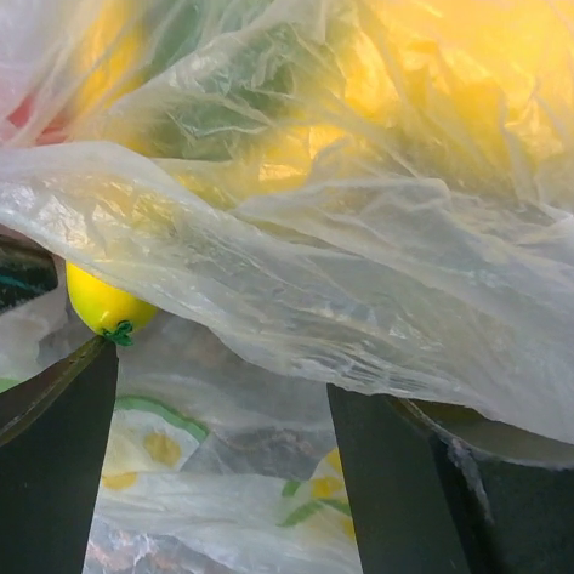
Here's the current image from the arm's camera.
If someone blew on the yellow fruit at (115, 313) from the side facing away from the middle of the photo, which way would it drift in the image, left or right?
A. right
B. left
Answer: A
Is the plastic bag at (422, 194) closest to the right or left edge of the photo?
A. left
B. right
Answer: B
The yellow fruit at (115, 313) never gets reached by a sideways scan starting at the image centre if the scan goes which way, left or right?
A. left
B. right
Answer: B
